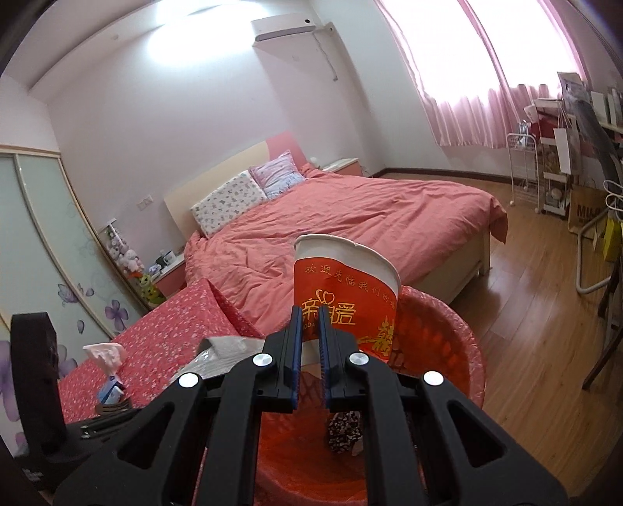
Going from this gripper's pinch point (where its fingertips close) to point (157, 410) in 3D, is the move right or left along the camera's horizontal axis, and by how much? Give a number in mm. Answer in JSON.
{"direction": "left", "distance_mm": 46}

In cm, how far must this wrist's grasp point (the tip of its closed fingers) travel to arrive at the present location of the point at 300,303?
1.2

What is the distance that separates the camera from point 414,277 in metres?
0.679

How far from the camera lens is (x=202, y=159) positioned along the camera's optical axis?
2051 mm

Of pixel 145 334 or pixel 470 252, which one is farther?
pixel 470 252

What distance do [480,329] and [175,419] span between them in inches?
43.18

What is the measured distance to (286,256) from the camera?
1038mm

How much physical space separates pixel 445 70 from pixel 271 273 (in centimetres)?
218.4

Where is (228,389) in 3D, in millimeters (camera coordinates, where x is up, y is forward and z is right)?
(-42, 62, -26)

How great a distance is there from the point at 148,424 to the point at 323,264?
0.386ft

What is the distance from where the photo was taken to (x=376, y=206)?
108.2cm

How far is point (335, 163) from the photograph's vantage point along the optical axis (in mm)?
2550

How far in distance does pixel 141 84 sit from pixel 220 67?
86.9 cm

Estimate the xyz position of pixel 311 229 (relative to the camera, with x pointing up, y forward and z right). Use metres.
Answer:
(0.120, 1.199, 0.001)

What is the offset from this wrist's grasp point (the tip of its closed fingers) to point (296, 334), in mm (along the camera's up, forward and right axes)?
(2, -31, -7)

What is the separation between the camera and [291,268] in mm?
946

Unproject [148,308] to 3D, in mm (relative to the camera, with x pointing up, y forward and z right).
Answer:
(-590, 2104, -1743)

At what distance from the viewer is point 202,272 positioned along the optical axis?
1.342 meters

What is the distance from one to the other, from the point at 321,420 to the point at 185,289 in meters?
0.443

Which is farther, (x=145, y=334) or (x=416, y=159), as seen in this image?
(x=416, y=159)

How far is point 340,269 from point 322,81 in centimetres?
298.8

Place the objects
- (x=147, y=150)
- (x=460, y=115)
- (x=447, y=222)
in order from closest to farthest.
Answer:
(x=447, y=222), (x=460, y=115), (x=147, y=150)

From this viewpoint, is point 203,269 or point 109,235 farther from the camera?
point 109,235

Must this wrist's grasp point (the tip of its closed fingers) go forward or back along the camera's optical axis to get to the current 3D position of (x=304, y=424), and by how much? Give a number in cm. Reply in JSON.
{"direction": "forward", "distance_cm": 17.0}

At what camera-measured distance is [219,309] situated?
1.529ft

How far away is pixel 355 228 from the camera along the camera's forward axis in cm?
101.7

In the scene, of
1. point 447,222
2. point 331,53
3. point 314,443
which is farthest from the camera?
point 331,53
